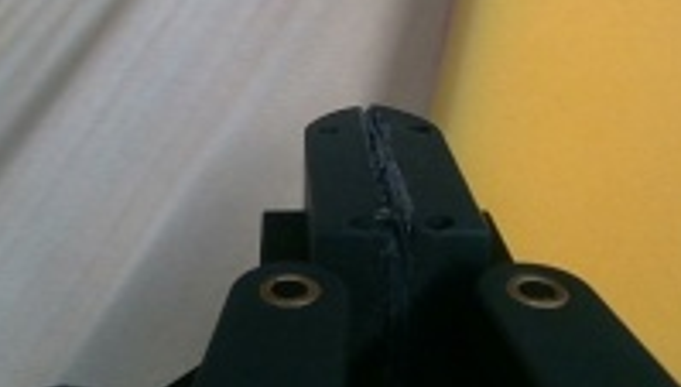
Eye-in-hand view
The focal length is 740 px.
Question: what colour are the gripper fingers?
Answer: The gripper fingers are black.

Question: Looking at this photo, would you say the spot at pixel (641, 258) is nearer to the camera than the spot at pixel (453, 220)? (yes/no)
Answer: no

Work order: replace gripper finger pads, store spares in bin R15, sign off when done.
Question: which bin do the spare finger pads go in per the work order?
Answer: The spares go in bin R15.

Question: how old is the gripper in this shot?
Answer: Can't tell its age from the photo.

Question: Based on this photo, what's the distance between the spot at (672, 135) and the spot at pixel (343, 80)? Report lengths in centimeters.
Answer: 6.1 centimeters

Question: Camera-to-spot at pixel (473, 244) range? Report lengths in centimeters.
Answer: 7.8 centimeters

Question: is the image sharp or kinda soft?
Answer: It's soft and a bit blurry, with little fine detail.

Question: What distance separates the spot at (672, 135) from the camera? Report lengths in centimeters.
Answer: 12.6 centimeters

